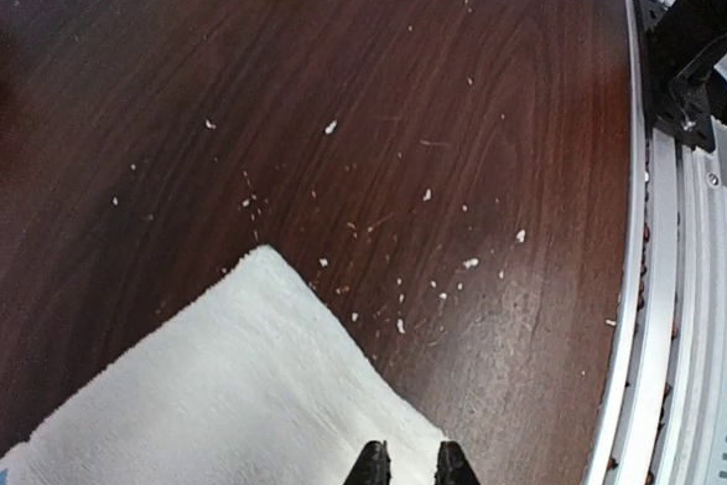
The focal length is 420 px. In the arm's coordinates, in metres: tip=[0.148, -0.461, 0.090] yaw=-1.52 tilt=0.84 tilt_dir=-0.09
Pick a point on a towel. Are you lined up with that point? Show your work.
Towel: pixel (235, 421)
Where the gripper would land if lowered vertically: (382, 439)
Gap right in the image ≈ -0.061 m
Gap up in the image ≈ 0.004 m
Image right, in the arm's axes = (cos(yaw), sin(yaw)) = (cos(-1.52), sin(-1.52)) = (0.051, -0.999)
Image up, in the arm's axes = (-sin(yaw), cos(yaw)) = (0.999, 0.051)
Move = gap right × image right + gap up × image up = -0.061 × (0.051, -0.999) + 0.004 × (0.999, 0.051) = (0.001, 0.061) m
New position = tip + move = (0.148, -0.461) + (0.001, 0.061) = (0.149, -0.400) m
Distance to move = √(0.001² + 0.061²) = 0.061 m
Lined up (within 0.02 m)? 0.061 ≥ 0.02, so no
